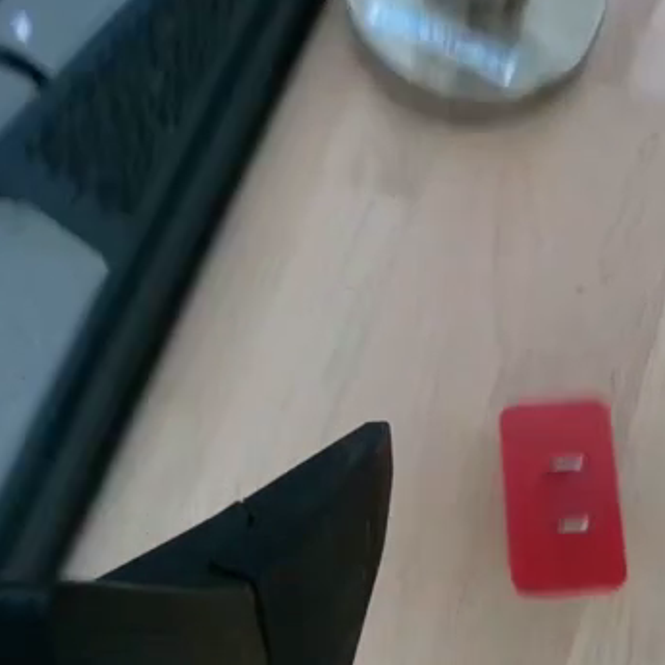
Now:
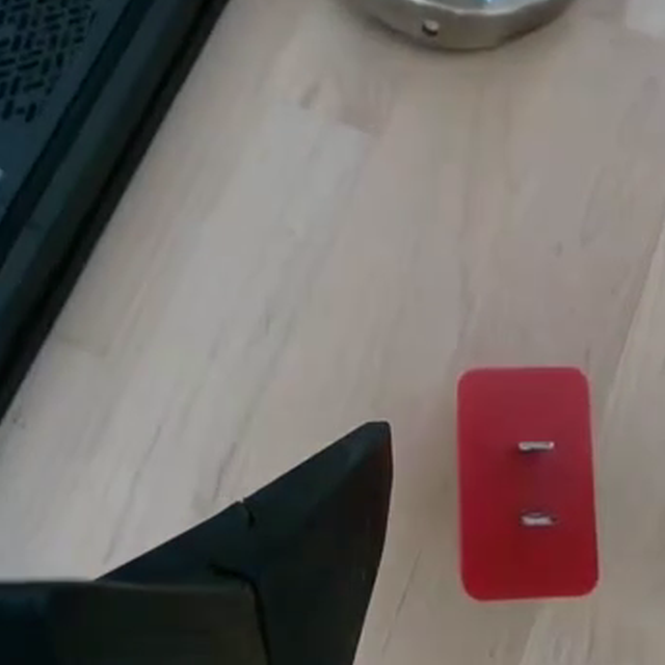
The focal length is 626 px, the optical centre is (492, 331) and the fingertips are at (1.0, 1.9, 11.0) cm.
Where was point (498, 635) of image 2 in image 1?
[548, 632]
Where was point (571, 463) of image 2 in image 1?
[598, 479]
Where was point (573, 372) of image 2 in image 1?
[595, 404]
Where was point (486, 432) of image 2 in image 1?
[525, 455]
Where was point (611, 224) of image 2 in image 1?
[627, 264]
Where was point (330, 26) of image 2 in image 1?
[372, 107]
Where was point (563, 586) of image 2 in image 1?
[596, 583]
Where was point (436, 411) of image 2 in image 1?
[482, 438]
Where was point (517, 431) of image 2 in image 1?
[550, 454]
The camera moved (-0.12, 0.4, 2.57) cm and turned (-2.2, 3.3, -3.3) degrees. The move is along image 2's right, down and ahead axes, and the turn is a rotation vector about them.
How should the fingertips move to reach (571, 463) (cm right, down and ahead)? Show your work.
In image 1: (598, 479)
Lens distortion: small
Without the rotation = (598, 479) rotated by (2.2, -3.3, 3.3) degrees = (553, 458)
Disparity in x = 553 - 571 = -18 px
Pixels from centre = 553 - 492 = 61 px
Depth = (focal length · move right - pixels from centre · move ahead) / disparity = (626 · (-0.12) - 61 · 2.57) / (-18) = (-75.12 - 156.77) / (-18) = -231.89 / (-18) = 12.9 cm
Right of the camera = (x - centre x) · depth / focal length = (571 - 492) · 12.9 / 626 = 1.6 cm
Down from the camera = (y - centre y) · depth / focal length = (463 - 331) · 12.9 / 626 = 2.7 cm
Offset = (right, down, depth) - fingertips = (1.6, 2.7, 12.9) - (1.0, 1.9, 11.0) = (0.6, 0.8, 1.9) cm
Between the fingers? no
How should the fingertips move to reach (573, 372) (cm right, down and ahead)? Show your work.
In image 1: (595, 404)
Lens distortion: small
Without the rotation = (595, 404) rotated by (2.2, -3.3, 3.3) degrees = (554, 384)
Disparity in x = 554 - 573 = -19 px
Pixels from centre = 554 - 492 = 62 px
Depth = (focal length · move right - pixels from centre · move ahead) / disparity = (626 · (-0.12) - 62 · 2.57) / (-19) = (-75.12 - 159.34) / (-19) = -234.46 / (-19) = 12.3 cm
Right of the camera = (x - centre x) · depth / focal length = (573 - 492) · 12.3 / 626 = 1.6 cm
Down from the camera = (y - centre y) · depth / focal length = (372 - 331) · 12.3 / 626 = 0.8 cm
Offset = (right, down, depth) - fingertips = (1.6, 0.8, 12.3) - (1.0, 1.9, 11.0) = (0.6, -1.1, 1.3) cm
Between the fingers? no
